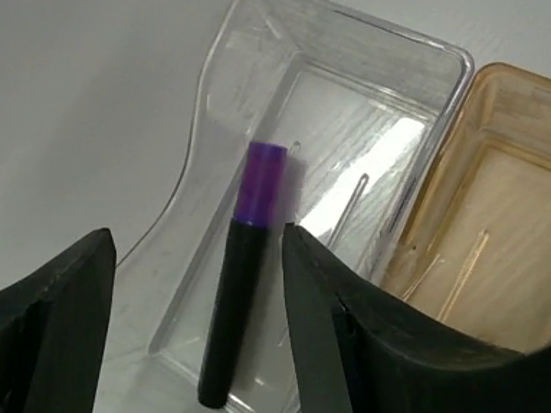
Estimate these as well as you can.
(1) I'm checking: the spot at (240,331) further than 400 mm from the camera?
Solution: no
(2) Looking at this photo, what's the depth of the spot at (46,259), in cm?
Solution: Relative to the camera, the spot at (46,259) sits at a depth of 27.9 cm.
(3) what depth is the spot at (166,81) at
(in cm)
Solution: The spot at (166,81) sits 27.0 cm from the camera.
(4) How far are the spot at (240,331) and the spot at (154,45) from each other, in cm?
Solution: The vector from the spot at (240,331) to the spot at (154,45) has a length of 14.4 cm.
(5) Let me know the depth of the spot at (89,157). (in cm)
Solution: The spot at (89,157) lies at roughly 27.8 cm from the camera.
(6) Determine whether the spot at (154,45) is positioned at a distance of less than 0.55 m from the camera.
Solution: yes
